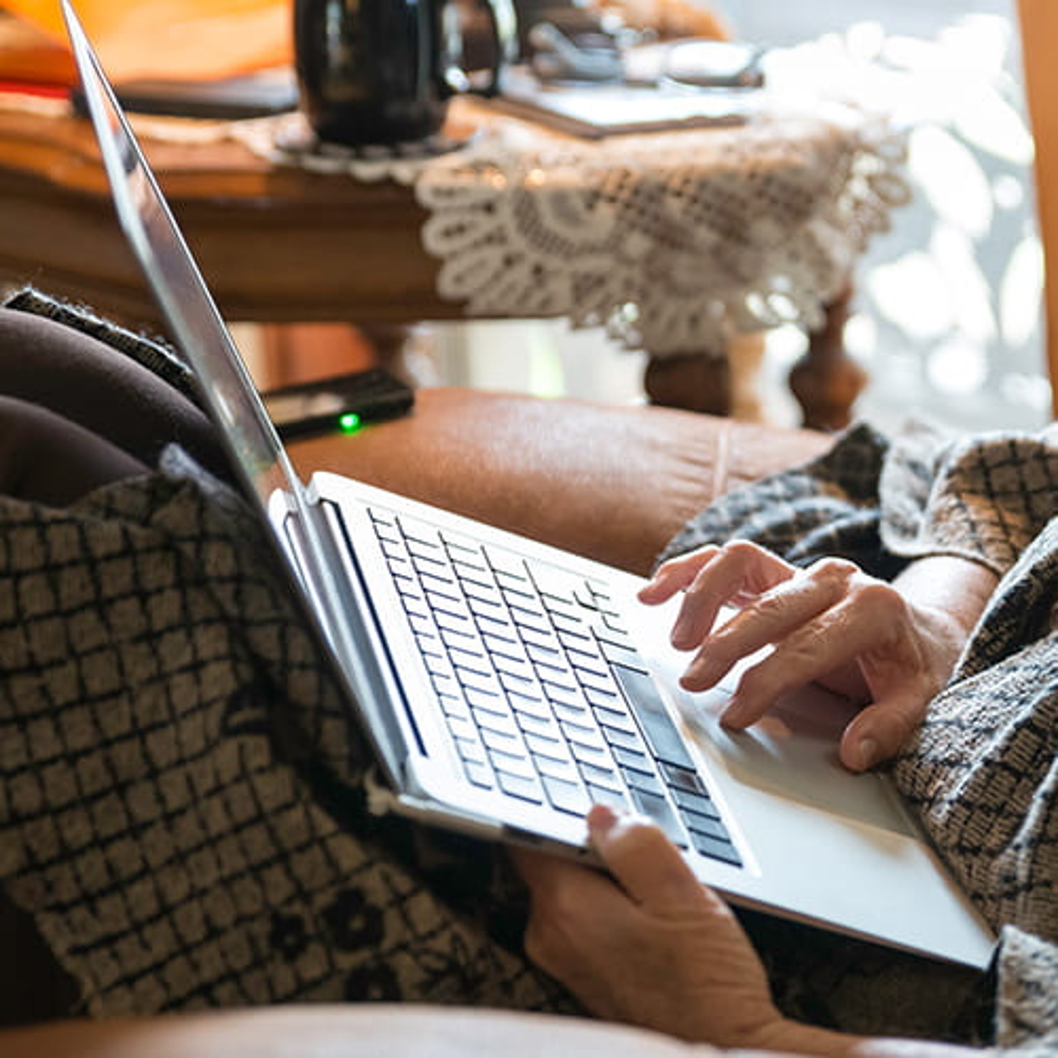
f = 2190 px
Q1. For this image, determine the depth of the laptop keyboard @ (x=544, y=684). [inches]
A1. About 32.8 in.

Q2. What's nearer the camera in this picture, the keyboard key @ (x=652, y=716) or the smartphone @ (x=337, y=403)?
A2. The keyboard key.

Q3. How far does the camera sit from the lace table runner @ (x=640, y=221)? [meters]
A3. About 1.354 m.

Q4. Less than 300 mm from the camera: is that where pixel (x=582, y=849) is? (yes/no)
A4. No.

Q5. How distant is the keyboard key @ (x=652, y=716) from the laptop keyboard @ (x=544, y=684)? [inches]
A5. About 1.7 in.

